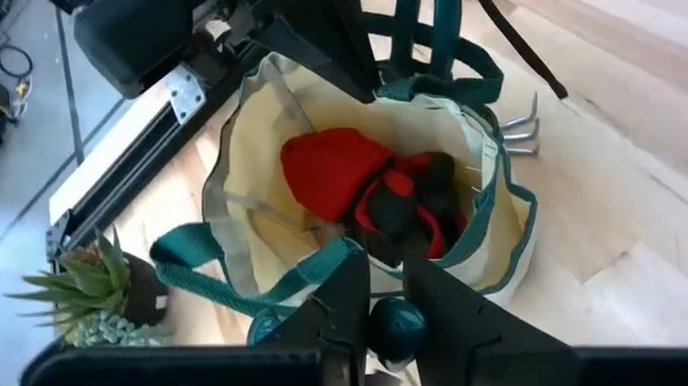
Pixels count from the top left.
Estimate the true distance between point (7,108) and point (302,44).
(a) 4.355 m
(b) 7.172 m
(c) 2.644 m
a
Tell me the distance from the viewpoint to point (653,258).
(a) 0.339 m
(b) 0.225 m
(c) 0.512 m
b
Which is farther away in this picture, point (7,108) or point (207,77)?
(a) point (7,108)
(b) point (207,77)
a
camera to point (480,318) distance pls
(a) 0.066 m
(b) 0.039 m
a
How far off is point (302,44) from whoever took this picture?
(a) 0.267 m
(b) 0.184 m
b
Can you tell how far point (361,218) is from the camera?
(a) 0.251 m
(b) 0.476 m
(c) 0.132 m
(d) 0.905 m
a
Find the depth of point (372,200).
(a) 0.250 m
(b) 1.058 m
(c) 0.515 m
a
